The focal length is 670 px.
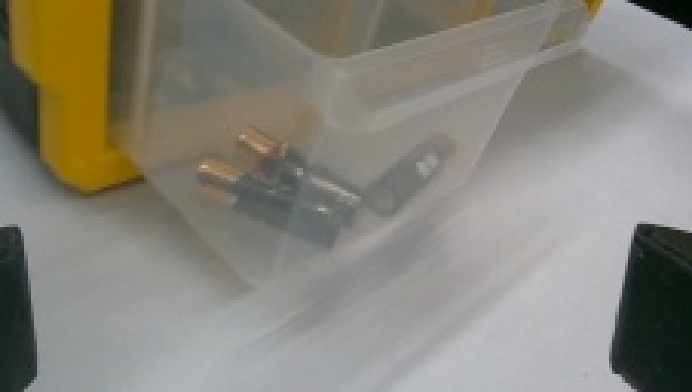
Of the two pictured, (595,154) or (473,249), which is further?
(595,154)

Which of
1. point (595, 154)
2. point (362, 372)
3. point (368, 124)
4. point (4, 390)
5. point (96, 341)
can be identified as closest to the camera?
point (4, 390)

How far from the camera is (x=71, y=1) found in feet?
0.594

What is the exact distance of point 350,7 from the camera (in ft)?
0.851

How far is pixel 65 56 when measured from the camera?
0.190m

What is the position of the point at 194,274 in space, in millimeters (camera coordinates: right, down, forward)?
(-53, 27, 226)

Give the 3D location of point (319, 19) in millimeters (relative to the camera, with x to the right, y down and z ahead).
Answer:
(-11, -66, 251)

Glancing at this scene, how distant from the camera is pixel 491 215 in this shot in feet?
0.997

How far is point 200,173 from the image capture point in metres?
0.198

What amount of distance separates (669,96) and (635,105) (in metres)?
0.039

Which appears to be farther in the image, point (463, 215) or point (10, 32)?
point (463, 215)

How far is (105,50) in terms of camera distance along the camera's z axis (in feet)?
0.652

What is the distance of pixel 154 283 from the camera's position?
218 millimetres

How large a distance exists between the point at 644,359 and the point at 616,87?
1.293 feet

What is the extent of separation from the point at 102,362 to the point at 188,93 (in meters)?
0.083

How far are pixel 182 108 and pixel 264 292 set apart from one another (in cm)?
7.2

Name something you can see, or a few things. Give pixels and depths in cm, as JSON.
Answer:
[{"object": "pulled-out drawer", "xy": [329, 78], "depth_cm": 15.2}]

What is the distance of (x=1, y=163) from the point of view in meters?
0.241
